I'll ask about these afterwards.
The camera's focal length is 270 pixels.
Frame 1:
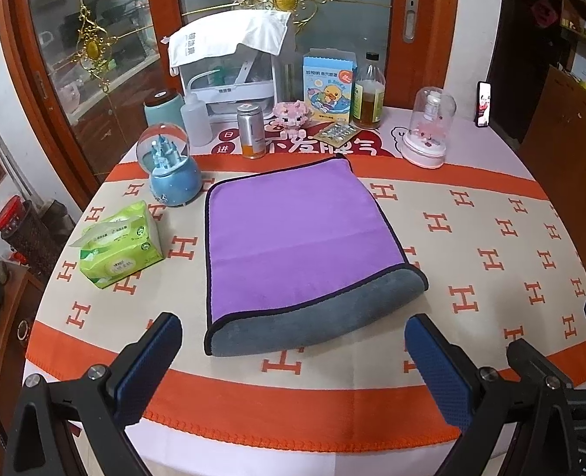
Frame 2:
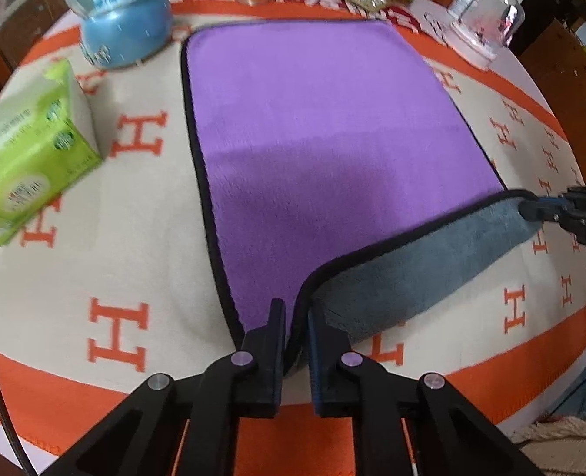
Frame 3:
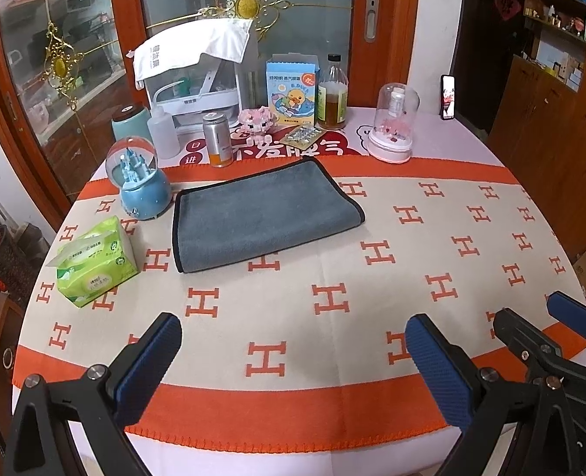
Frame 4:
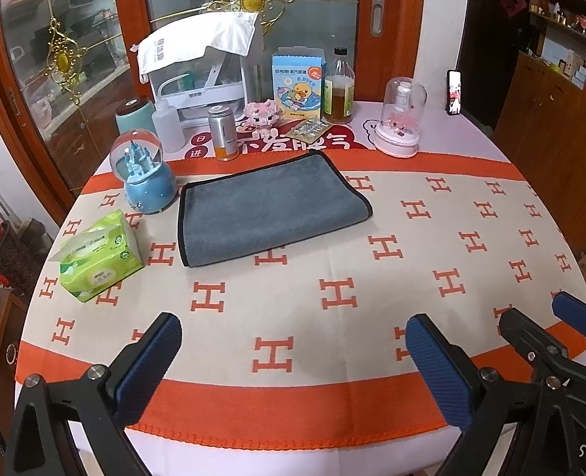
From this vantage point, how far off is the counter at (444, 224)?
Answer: 42.1 centimeters
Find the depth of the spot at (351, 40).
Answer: 63.4 centimeters
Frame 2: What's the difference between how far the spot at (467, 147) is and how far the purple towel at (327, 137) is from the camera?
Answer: 3.5 centimeters
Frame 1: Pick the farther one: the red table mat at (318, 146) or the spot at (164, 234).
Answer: the red table mat at (318, 146)
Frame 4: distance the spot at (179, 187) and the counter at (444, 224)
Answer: 50.5 centimeters
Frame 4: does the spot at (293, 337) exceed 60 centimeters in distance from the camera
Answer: no
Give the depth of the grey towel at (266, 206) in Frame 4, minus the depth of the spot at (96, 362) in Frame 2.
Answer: 30.6 centimeters
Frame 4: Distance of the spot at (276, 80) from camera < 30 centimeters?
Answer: no
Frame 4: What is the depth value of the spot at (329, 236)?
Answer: 40.7 centimeters
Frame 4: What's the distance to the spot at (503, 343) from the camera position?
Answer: 27.8 centimeters
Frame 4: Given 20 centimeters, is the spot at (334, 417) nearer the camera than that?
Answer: no
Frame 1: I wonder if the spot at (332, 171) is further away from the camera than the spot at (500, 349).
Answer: yes
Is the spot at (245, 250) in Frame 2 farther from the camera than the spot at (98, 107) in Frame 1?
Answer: no
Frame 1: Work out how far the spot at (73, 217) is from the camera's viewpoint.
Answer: 121.5 centimeters
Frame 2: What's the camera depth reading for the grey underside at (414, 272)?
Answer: 16.7 centimeters
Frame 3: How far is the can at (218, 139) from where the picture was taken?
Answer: 49.8 centimeters
